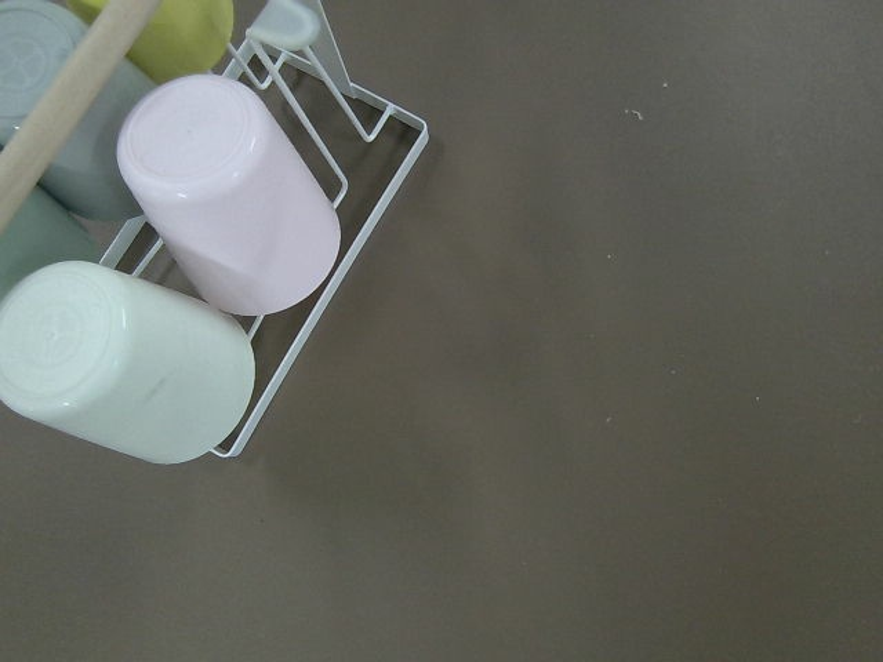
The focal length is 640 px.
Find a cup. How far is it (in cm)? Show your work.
Location: (115, 359)
Edges: (95, 441), (147, 283)
Apparent span = sqrt((147 - 95)**2 + (441 - 283)**2) = 166 px
True span ~ 6.2 cm
Distance = focal length * true span / apparent span = 640 * 6.2 / 166 = 23.9 cm
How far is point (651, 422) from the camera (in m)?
0.360
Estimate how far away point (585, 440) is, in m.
0.360
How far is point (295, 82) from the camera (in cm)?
41.1
